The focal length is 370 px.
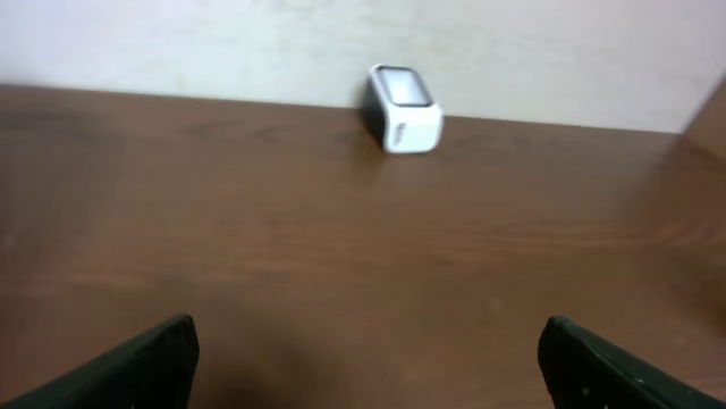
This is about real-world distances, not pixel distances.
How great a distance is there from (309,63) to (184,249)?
13.86 inches

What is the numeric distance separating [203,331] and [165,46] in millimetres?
415

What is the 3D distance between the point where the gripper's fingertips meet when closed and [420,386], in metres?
0.207

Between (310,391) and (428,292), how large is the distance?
0.459 ft

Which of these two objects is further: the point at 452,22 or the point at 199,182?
the point at 452,22

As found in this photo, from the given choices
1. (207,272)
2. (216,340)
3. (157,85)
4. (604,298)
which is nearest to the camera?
(216,340)

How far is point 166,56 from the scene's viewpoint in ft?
1.661

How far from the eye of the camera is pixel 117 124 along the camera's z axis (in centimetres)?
45.1

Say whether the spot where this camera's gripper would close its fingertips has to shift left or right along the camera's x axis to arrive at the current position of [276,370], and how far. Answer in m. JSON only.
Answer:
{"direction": "left", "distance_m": 0.062}

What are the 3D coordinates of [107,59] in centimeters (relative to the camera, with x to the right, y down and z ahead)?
(-35.0, -19.7, 49.2)

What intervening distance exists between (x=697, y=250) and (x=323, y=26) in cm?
59.9

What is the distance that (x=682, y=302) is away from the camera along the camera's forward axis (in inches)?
15.88

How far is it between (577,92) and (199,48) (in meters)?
0.694

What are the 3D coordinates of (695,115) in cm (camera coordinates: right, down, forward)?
(77.1, -21.0, 85.1)

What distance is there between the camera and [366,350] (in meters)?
0.285

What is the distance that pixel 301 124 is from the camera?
0.542m

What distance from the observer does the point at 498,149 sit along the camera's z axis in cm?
61.2

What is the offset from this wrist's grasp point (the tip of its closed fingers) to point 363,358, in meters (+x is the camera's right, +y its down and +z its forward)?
(-0.001, 0.083, 0.184)

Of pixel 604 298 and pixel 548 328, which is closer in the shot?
pixel 548 328

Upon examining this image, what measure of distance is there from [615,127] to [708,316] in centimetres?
56.6

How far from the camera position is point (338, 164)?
0.479 m

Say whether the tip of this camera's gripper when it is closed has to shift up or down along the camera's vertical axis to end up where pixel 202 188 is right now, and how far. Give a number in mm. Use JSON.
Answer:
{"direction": "up", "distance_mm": 52}

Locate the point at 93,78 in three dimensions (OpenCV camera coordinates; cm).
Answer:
(-37.5, -17.4, 50.2)

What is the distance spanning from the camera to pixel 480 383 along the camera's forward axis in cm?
28.3

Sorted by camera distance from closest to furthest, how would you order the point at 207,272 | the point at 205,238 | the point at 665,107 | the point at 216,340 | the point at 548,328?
the point at 548,328 → the point at 216,340 → the point at 207,272 → the point at 205,238 → the point at 665,107

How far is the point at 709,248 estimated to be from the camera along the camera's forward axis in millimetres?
504

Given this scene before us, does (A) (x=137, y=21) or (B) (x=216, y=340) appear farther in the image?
(A) (x=137, y=21)
